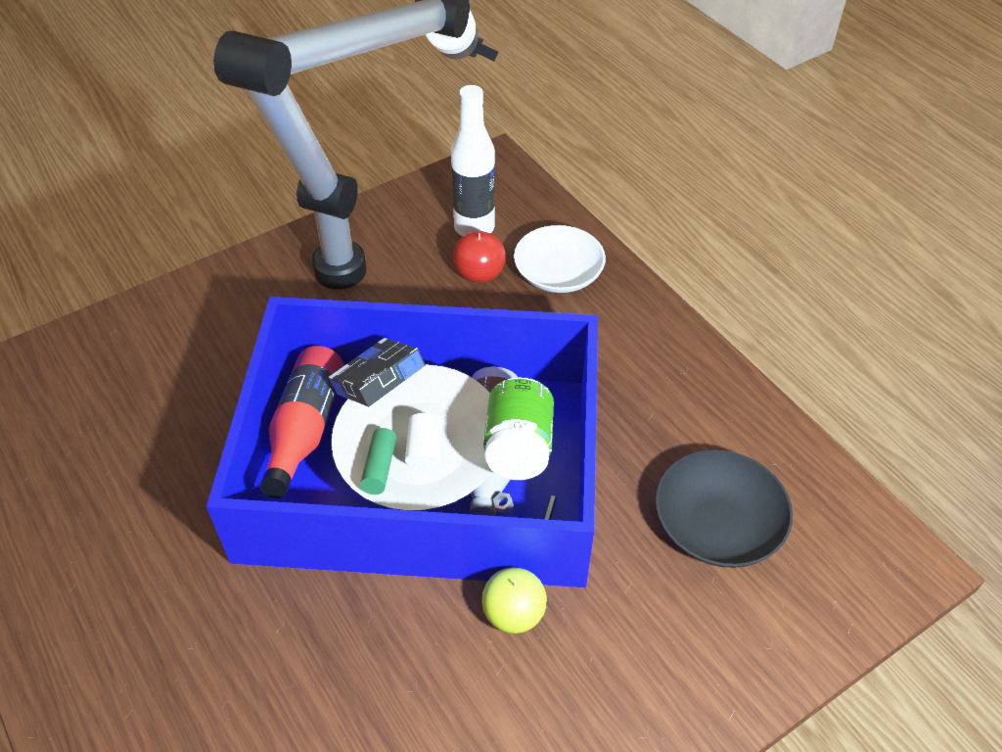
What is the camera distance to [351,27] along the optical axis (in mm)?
1172

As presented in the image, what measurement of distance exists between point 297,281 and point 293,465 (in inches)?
15.16

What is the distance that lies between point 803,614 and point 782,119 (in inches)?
80.69

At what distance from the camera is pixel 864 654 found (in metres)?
1.07

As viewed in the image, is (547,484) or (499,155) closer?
(547,484)

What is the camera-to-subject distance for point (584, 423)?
3.751ft

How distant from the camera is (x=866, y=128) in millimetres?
2815

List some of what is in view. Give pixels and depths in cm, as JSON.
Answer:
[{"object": "plate", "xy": [394, 414], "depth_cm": 119.4}, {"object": "cylinder", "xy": [424, 441], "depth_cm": 112.2}]

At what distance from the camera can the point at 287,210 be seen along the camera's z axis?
8.517 ft

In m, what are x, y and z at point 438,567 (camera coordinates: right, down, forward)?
(-0.068, 0.210, 1.107)

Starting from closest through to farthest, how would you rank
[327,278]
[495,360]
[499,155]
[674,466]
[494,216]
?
[674,466]
[495,360]
[327,278]
[494,216]
[499,155]

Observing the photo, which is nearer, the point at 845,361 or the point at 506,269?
the point at 506,269

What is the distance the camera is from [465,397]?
3.921ft

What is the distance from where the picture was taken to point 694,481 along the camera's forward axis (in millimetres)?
1191

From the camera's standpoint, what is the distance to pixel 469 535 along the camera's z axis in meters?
1.05

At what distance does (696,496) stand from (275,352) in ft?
1.75

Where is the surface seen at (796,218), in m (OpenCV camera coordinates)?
(0.754, -0.401, 2.580)

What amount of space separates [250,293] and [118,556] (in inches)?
16.54
